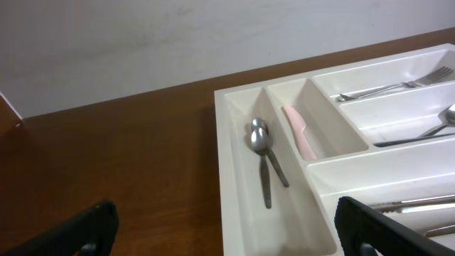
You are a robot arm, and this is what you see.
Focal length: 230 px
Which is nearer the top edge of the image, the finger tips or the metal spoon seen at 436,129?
The metal spoon seen at 436,129
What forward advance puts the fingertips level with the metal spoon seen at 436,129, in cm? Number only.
21.9
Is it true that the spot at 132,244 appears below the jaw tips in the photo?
Yes
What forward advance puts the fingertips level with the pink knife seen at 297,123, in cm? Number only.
28.1
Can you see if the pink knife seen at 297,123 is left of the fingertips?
No
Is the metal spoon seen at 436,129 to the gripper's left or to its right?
right
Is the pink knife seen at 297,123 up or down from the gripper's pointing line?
down
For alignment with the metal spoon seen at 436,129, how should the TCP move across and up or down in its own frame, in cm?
29.4 right and 7.0 down
